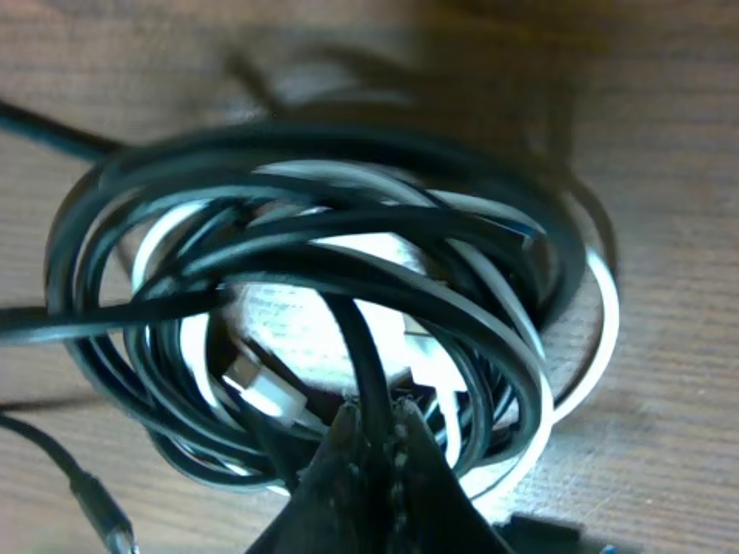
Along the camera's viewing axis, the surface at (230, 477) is 140 millimeters out.
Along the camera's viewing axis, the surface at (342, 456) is 75 millimeters out.
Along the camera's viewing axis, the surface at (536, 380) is 103 millimeters out.
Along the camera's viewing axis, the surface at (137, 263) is 121 millimeters out.
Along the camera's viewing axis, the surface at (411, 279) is 94 millimeters out.
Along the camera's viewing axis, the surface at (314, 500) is 64 millimeters out.
